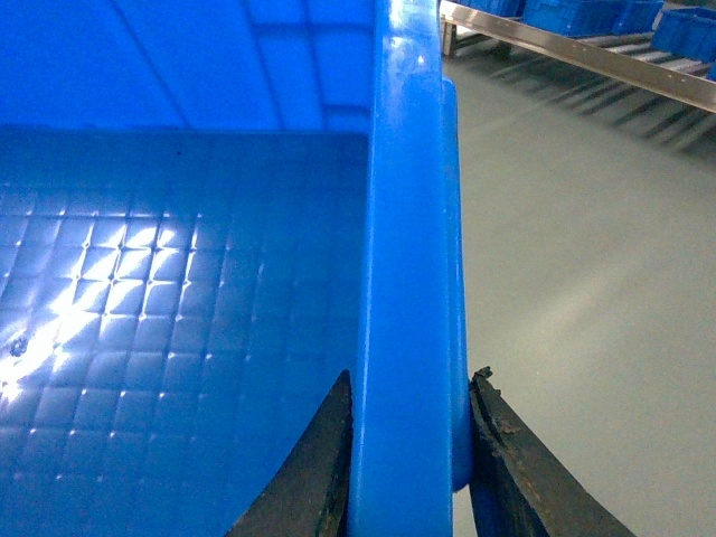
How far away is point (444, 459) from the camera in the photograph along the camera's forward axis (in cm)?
6.8

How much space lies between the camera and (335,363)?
0.23m

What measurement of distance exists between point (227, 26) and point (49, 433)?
0.728 ft

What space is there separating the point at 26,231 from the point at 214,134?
0.420 ft

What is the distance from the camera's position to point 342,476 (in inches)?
2.65

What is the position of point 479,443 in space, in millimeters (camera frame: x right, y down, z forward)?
(19, 28, 75)

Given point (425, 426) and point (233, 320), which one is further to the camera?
point (233, 320)

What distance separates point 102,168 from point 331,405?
0.920ft

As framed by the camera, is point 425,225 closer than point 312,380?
Yes

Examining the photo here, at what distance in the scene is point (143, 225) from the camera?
26.7 cm

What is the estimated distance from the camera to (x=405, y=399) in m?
0.07

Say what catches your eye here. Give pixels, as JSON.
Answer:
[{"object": "rail rack", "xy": [582, 50]}]

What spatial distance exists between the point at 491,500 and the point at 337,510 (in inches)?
1.02

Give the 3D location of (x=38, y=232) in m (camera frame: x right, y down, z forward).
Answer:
(-0.200, -0.029, 0.270)

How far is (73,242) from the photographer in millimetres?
267

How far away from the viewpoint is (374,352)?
0.08 m

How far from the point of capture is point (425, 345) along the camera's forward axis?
0.252 feet
